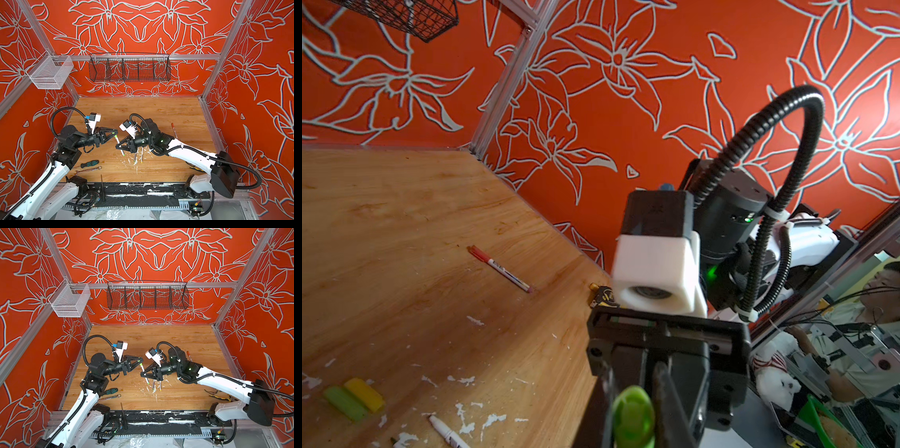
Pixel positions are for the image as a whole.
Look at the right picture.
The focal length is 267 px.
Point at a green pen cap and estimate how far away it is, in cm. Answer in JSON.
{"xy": [633, 423], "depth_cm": 7.0}
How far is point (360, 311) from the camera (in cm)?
34.0
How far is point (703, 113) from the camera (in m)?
0.703
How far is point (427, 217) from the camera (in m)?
0.518
